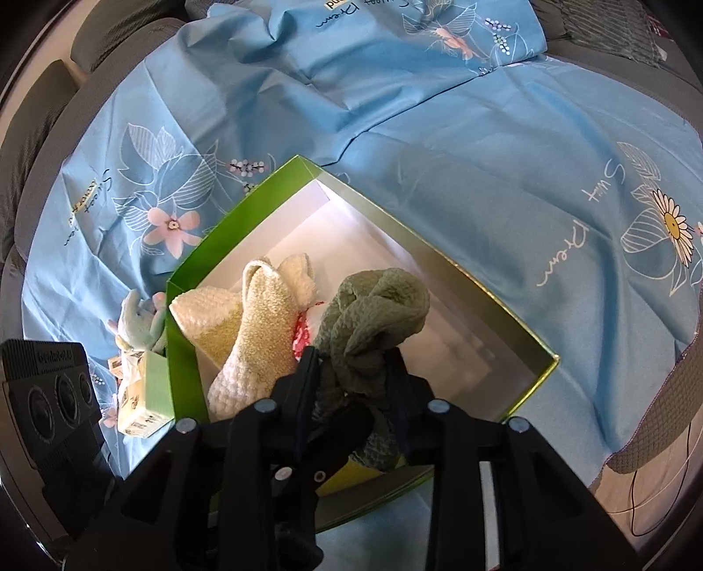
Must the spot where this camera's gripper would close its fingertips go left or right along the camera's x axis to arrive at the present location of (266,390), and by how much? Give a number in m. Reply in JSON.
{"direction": "left", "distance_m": 0.059}

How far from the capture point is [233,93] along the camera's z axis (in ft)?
0.861

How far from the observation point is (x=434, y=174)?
0.857 ft

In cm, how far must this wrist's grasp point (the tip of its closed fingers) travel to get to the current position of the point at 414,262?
8.1

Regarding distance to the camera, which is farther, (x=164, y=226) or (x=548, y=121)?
(x=164, y=226)

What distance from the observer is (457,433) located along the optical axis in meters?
0.065

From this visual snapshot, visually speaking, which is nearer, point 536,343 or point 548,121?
point 536,343

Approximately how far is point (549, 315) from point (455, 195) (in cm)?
14.2

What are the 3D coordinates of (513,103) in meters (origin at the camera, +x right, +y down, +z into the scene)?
(0.219, -0.250, 0.255)

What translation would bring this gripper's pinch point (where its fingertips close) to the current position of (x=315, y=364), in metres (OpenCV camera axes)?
(-0.016, -0.005, -0.024)

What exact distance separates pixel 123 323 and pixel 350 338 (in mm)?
347

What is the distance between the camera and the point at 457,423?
0.227 ft

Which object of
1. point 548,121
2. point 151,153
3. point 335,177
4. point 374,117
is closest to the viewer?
point 335,177

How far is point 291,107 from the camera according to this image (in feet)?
1.079

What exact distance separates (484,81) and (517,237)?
35.4 cm

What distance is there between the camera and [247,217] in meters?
0.261

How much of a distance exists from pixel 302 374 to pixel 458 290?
8.8 centimetres

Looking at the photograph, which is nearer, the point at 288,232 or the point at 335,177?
the point at 335,177

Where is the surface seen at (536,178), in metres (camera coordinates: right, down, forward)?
(0.168, -0.099, 0.190)

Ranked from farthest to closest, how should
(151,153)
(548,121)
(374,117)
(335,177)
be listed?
(374,117) > (151,153) > (548,121) > (335,177)

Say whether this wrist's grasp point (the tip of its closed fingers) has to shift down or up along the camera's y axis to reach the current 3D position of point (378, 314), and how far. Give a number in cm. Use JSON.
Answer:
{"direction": "up", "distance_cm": 2.6}

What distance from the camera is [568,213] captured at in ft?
0.531

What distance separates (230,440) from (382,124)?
16.65 inches

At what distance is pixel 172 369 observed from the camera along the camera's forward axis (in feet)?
0.582

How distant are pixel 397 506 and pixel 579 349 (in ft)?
0.522

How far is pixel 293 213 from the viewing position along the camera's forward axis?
285mm

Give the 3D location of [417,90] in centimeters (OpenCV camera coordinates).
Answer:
(10.3, -31.6, 33.9)
